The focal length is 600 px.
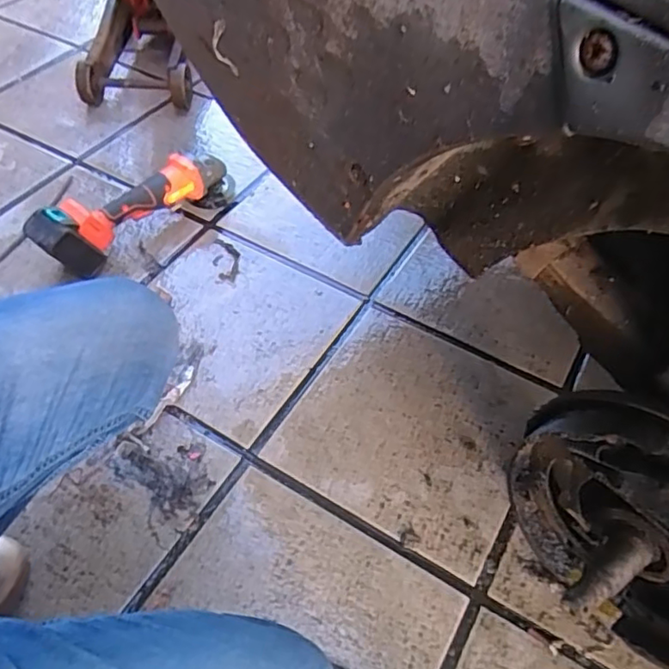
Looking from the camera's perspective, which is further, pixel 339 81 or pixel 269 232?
pixel 269 232

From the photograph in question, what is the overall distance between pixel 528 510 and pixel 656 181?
1.030 ft

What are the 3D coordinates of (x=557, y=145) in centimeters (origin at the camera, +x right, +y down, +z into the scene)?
(15.8, -13.4, 42.4)

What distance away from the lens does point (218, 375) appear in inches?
34.51

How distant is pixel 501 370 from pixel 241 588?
479mm

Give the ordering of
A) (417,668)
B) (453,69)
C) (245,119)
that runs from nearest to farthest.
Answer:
(453,69) → (245,119) → (417,668)

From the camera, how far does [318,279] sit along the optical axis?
100.3 centimetres

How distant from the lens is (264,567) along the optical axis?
706mm

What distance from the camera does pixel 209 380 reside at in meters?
0.868

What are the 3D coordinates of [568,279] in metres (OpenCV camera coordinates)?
(0.196, -0.046, 0.501)

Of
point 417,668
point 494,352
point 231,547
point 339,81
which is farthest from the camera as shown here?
point 494,352

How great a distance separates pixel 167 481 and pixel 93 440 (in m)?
0.219

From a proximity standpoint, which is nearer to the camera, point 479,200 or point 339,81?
point 339,81

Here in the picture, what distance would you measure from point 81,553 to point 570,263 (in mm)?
626

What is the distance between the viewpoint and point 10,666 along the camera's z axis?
0.394 meters

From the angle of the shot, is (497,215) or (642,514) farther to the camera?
(497,215)

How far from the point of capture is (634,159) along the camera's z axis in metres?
0.381

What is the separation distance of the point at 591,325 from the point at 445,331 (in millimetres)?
440

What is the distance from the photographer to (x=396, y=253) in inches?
40.49

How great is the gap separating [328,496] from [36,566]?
35.3 centimetres

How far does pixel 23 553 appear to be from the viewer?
701 mm

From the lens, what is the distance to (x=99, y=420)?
0.551 m

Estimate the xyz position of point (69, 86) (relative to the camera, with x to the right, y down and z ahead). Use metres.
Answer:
(-0.595, -0.557, 1.343)
